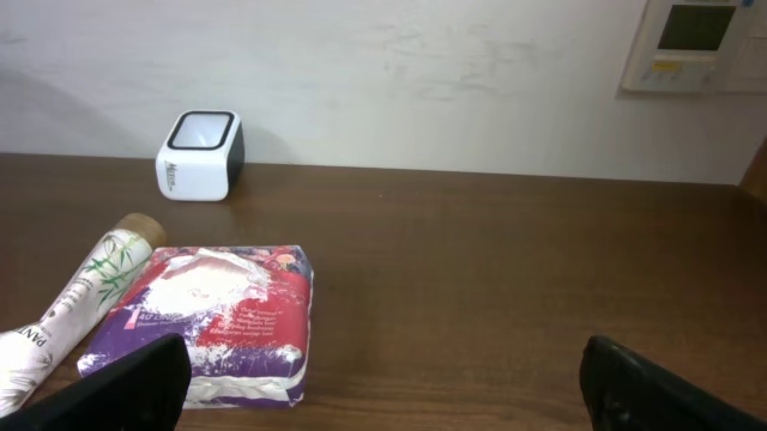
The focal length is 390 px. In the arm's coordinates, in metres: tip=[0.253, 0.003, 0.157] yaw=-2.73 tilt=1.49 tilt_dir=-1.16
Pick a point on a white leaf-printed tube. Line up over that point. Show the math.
White leaf-printed tube: pixel (36, 345)
Going straight down, the gripper lands: below the image
Gap right in the image: about -0.227 m
Gap up in the image: about 0.113 m
Image right, in the arm's axes = (cos(yaw), sin(yaw)) = (cos(-2.73), sin(-2.73)) = (-0.916, -0.400)
Image up, in the arm's axes = (-sin(yaw), cos(yaw)) = (0.400, -0.916)
Move = gap right * image right + gap up * image up = -0.227 * (-0.916, -0.400) + 0.113 * (0.400, -0.916) = (0.253, -0.013) m
Goal = tip + move = (0.253, 0.003) + (0.253, -0.013) = (0.506, -0.010) m
Length of the move = sqrt(0.253^2 + (-0.013)^2) = 0.253 m
Already lined up (within 0.02 m)? 0.253 >= 0.02, so no
